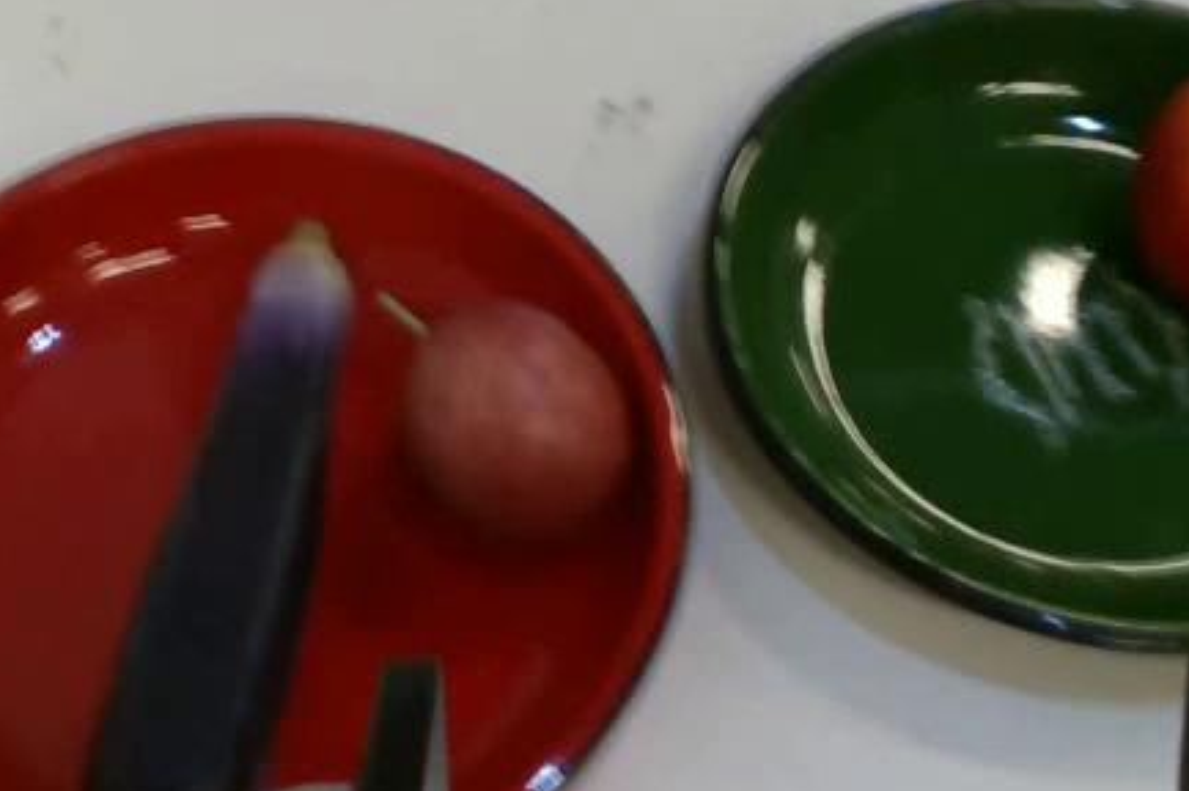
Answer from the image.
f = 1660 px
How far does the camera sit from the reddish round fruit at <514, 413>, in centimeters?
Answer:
about 43.1 cm
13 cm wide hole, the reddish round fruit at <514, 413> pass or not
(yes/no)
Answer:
yes
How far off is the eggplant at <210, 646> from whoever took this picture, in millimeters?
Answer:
about 414 mm
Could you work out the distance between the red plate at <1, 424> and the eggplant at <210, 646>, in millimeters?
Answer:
about 121 mm
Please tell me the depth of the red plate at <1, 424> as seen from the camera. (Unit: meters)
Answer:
about 0.492 m
